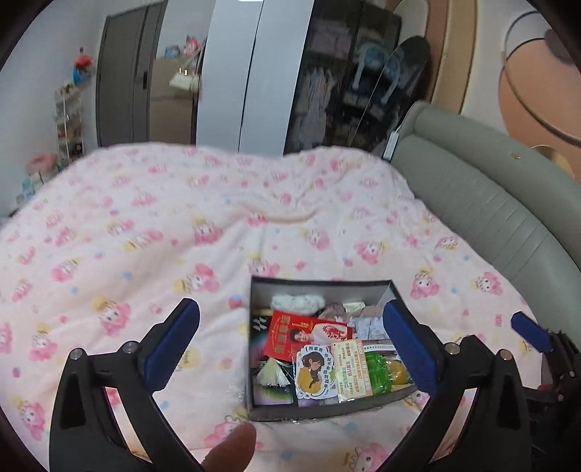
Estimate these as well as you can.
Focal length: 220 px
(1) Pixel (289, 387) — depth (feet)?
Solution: 0.9
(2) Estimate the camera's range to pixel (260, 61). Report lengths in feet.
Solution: 4.2
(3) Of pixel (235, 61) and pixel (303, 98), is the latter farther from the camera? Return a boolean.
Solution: true
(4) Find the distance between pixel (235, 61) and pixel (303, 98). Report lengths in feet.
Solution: 2.1
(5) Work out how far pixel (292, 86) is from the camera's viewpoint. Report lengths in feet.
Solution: 4.7
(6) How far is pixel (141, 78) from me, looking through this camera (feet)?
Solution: 4.8
